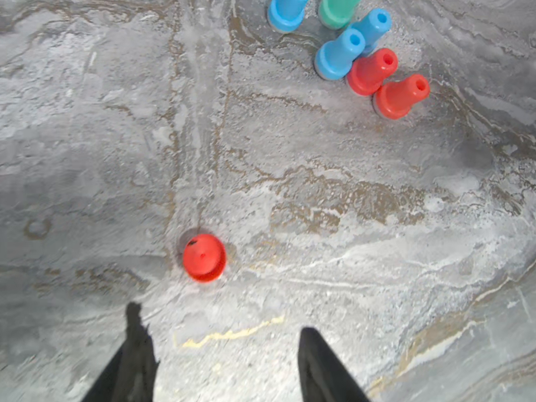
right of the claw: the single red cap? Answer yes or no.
No.
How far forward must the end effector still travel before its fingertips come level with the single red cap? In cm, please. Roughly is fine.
Approximately 9 centimeters.
